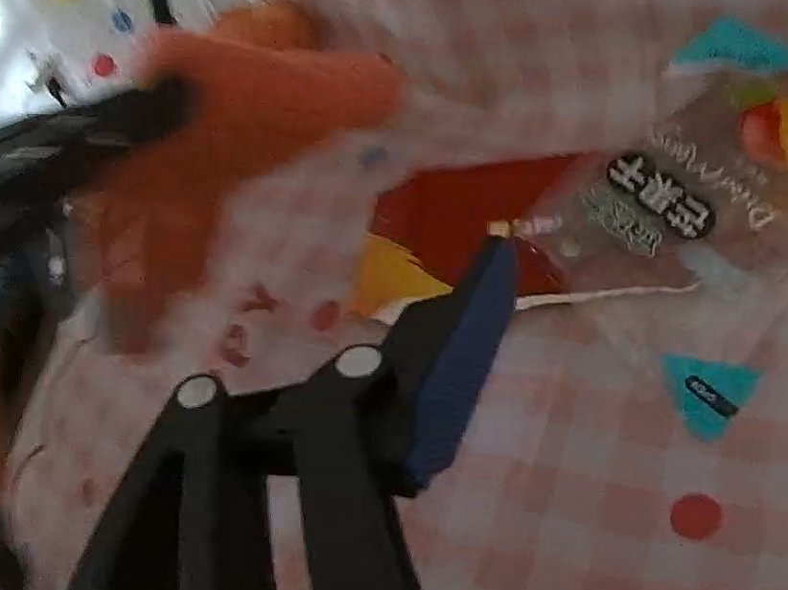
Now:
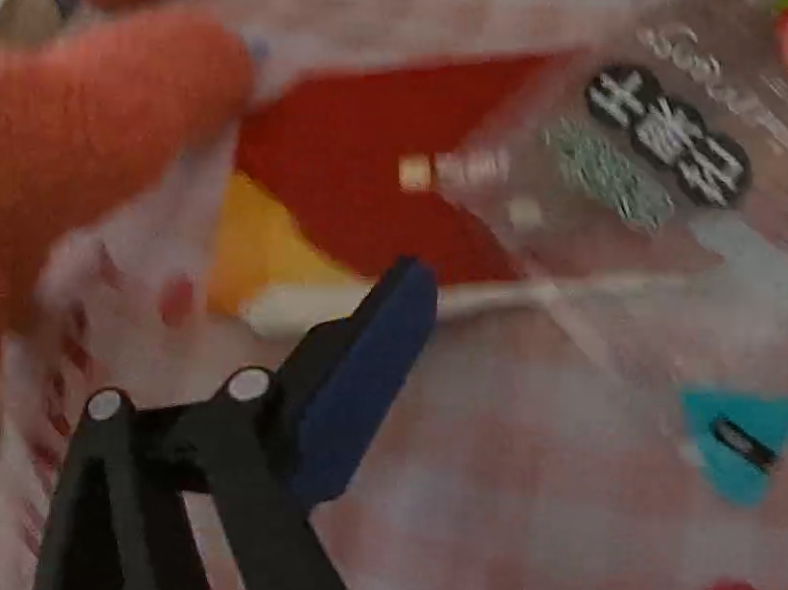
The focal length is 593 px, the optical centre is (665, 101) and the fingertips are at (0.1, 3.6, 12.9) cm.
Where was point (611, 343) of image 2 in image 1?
[621, 328]
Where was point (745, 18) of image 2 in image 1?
[718, 116]
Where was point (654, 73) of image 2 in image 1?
[651, 157]
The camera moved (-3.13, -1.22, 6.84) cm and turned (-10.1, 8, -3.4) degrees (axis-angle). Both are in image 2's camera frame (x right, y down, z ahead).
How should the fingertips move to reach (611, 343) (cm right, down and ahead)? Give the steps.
In image 1: (621, 328)
Lens distortion: small
Without the rotation = (621, 328) rotated by (10.1, -8, 3.4) degrees = (530, 213)
Parallax in y = 213 − 343 = -130 px
Pixels from centre = 213 − 101 = 112 px
Depth = (focal length × move down − pixels from centre × move ahead) ÷ parallax = (593 × (-1.22) − 112 × 6.84) ÷ (-130) = (-723.46 − 766.08) ÷ (-130) = -1489.54 ÷ (-130) = 11.5 cm
Right of the camera ≈ -1.1 cm
Down from the camera ≈ 5.0 cm
Offset = (right, down, depth) − fingertips = (-1.1, 5.0, 11.5) − (0.1, 3.6, 12.9) = (-1.2, 1.4, -1.4) cm
Between the fingers? yes
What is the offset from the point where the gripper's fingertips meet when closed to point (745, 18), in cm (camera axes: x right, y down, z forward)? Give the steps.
In image 1: (718, 116)
Lens distortion: small
Without the rotation = (718, 116) rotated by (10.1, -8, 3.4) degrees = (637, 11)
Parallax in x = 637 − 745 = -108 px
Pixels from centre = 637 − 665 = -28 px
Depth = (focal length × move right − pixels from centre × move ahead) ÷ parallax = (593 × (-3.13) − (-28) × 6.84) ÷ (-108) = (-1856.09 − (-191.52)) ÷ (-108) = -1664.57 ÷ (-108) = 15.4 cm
Right of the camera = (x − centre x) × depth ÷ focal length = (745 − 665) × 15.4 ÷ 593 = 2.1 cm
Down from the camera = (y − centre y) × depth ÷ focal length = (18 − 101) × 15.4 ÷ 593 = -2.2 cm
Offset = (right, down, depth) − fingertips = (2.1, -2.2, 15.4) − (0.1, 3.6, 12.9) = (2.0, -5.8, 2.5) cm
Between the fingers? no
